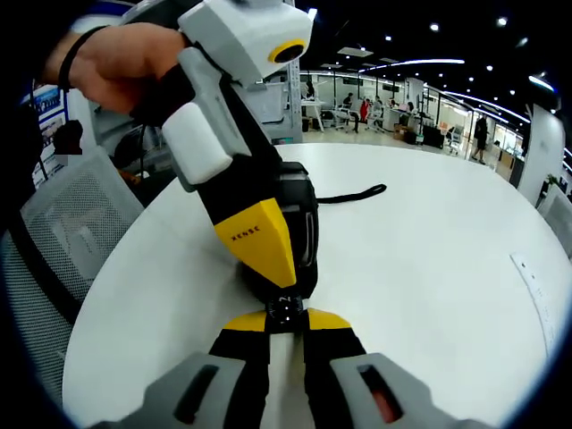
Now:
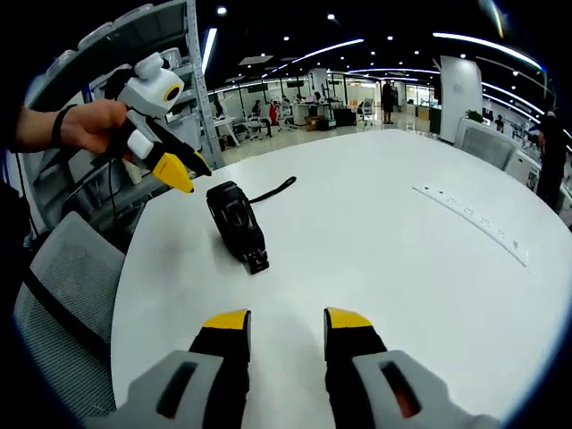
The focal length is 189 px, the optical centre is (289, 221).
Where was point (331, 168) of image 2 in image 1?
[427, 190]
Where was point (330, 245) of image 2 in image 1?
[406, 318]
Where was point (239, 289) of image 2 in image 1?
hidden
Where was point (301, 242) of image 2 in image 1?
[368, 298]
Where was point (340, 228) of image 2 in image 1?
[426, 291]
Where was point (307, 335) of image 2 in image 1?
out of view
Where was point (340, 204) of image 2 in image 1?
[434, 250]
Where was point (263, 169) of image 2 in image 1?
[344, 162]
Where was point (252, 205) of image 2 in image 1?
[317, 205]
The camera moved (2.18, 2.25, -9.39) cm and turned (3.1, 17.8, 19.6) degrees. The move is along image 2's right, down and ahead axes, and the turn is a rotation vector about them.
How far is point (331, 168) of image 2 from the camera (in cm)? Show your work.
Match in image 1: (427, 190)
Lens distortion: too large to triangulate
Depth ≈ 39.9 cm
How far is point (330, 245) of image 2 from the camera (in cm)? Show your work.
Match in image 1: (406, 318)
Lens distortion: too large to triangulate
Depth ≈ 22.3 cm
